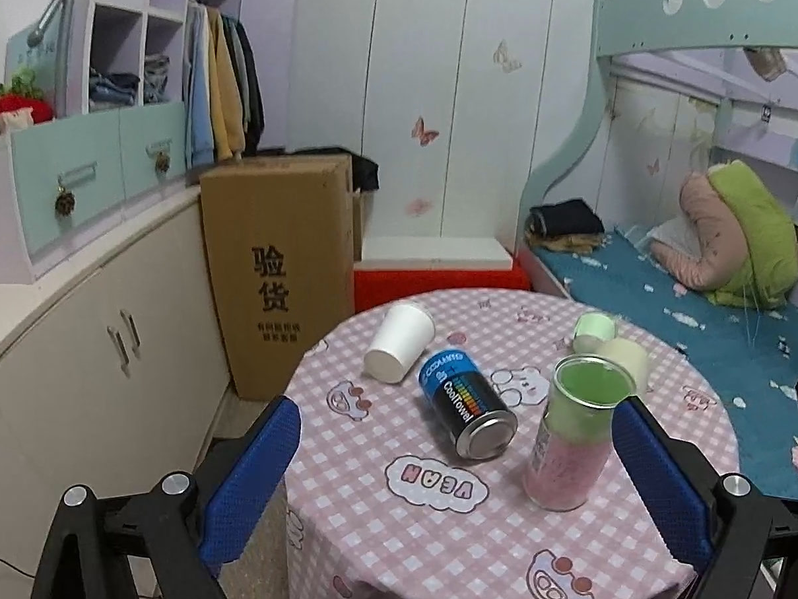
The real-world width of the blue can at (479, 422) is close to six centimetres.
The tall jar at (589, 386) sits thirty-one centimetres from the camera.
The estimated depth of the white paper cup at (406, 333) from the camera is forty-eight centimetres.
